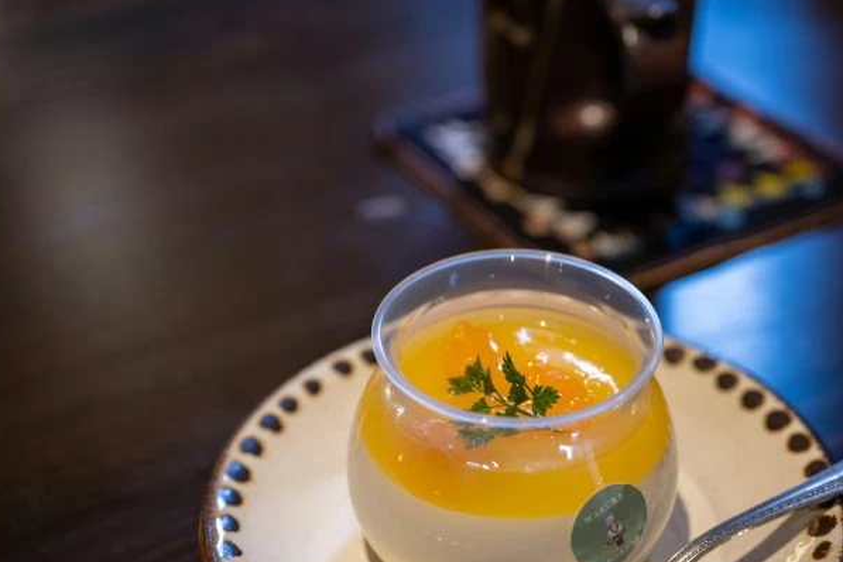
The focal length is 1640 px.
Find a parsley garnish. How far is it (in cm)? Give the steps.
Pixel: (499, 401)
Edges: (451, 393), (557, 390)
Size in pixels = √((557 − 451)² + (393 − 390)²) = 106 px
Actual size ≈ 2.3 cm
Depth = focal length × actual size ÷ size in pixels = 1640 × 2.3 ÷ 106 = 35.6 cm
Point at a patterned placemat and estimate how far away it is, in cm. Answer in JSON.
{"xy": [630, 237], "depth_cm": 52.2}
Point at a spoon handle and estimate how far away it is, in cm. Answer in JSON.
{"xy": [826, 486], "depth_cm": 37.2}
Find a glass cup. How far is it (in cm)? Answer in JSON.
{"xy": [513, 468], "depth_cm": 34.2}
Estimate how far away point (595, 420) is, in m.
0.347
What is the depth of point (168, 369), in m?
0.467
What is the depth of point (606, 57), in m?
0.508
